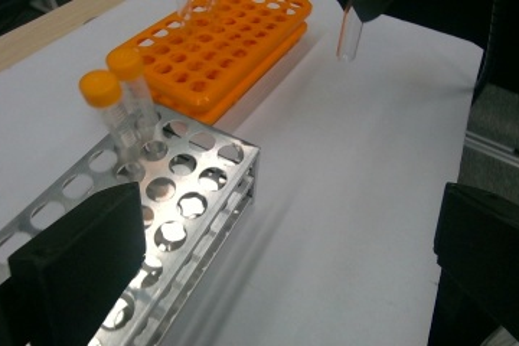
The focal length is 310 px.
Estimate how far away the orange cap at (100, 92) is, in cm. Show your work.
Real size ≈ 2.0 cm
Opposite edges: (100, 71), (100, 107)
Size in the image = 107 - 71 = 36 px
Distance from the camera = focal length × real size / size in the image = 310 × 2.0 / 36 = 17.2 cm
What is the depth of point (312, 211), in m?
0.285
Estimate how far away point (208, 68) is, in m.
0.312
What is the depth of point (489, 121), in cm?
131.7
